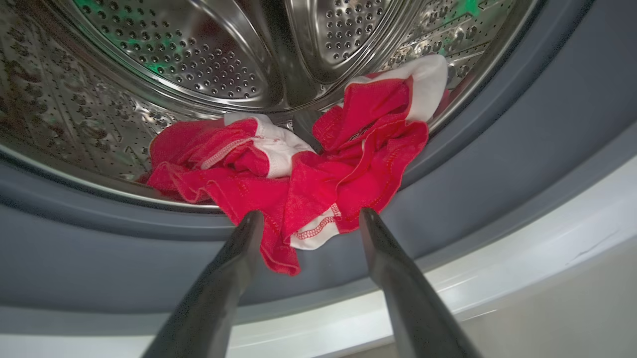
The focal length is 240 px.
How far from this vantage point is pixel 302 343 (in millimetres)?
191

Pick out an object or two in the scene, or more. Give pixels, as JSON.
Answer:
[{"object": "grey gasket", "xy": [497, 129]}, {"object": "steel drum", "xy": [198, 60]}, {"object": "clothes", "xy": [308, 183]}]

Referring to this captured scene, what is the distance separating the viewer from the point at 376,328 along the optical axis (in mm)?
198

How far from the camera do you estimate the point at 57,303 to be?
0.430ft
